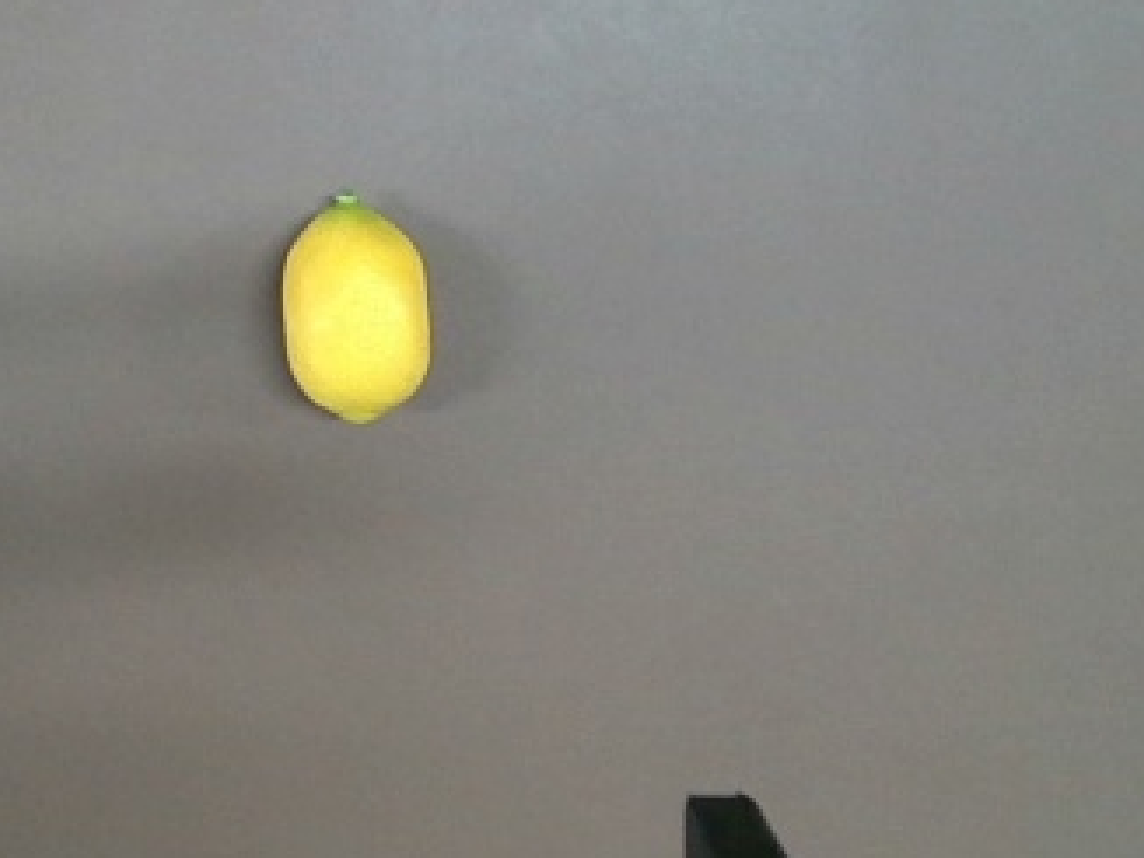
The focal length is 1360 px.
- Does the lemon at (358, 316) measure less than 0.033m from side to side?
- no
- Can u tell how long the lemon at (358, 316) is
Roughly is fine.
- 0.09m
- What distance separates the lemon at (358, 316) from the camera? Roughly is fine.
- 0.53m
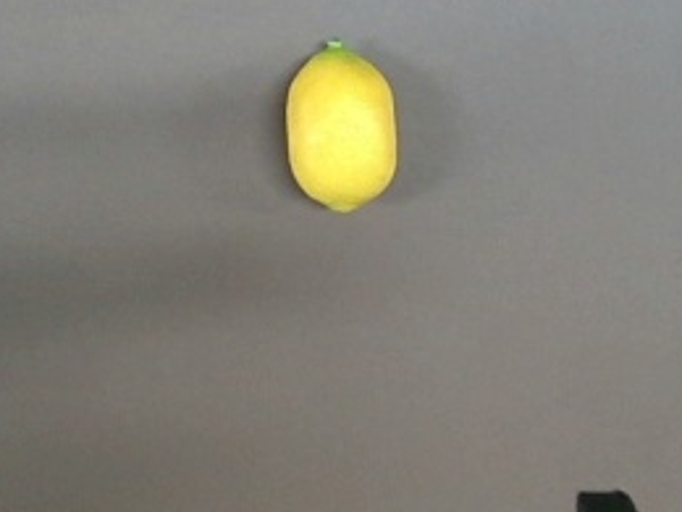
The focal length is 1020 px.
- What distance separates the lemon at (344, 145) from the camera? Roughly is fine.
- 0.53m
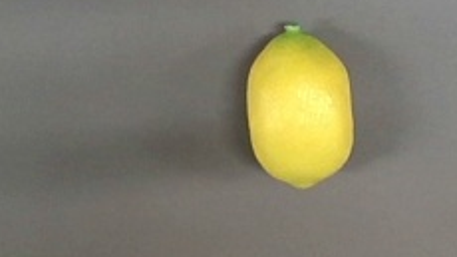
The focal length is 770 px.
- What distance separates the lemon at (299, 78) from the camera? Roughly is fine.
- 0.41m
